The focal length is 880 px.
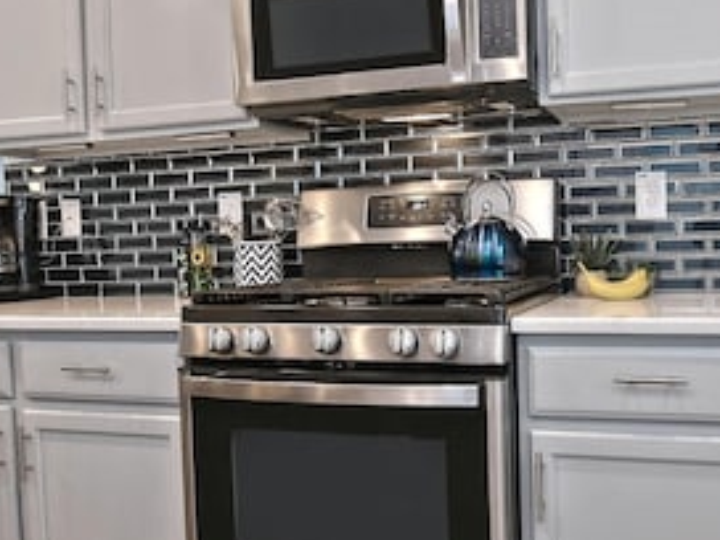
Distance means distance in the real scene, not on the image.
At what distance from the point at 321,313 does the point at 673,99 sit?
938 mm

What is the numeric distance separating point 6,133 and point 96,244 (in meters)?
0.45

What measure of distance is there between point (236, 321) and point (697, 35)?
3.94ft

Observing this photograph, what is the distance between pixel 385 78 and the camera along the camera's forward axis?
2.11 metres

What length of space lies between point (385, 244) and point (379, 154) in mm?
280

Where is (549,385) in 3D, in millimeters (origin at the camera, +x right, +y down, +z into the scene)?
(384, 231, 1733)

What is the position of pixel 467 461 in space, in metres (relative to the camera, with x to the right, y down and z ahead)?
(0.22, 0.39, 1.76)

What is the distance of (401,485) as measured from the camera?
1828mm

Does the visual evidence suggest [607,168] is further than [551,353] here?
Yes

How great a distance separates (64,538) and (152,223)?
101 centimetres

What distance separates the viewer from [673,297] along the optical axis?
6.60 feet

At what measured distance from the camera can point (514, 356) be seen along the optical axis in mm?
1761

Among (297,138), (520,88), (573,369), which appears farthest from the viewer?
(297,138)

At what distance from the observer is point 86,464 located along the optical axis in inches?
87.9

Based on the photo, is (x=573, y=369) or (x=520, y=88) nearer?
(x=573, y=369)

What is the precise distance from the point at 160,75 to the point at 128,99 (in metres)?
0.12

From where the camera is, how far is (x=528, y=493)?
177cm

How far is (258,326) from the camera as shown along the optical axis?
194cm

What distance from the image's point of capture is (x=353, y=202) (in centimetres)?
248

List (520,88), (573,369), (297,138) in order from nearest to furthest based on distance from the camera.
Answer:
(573,369)
(520,88)
(297,138)

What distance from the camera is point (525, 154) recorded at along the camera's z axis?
2348 millimetres

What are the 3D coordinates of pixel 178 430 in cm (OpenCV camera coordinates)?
(-42, 37, 213)

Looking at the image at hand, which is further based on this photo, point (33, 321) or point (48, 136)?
point (48, 136)
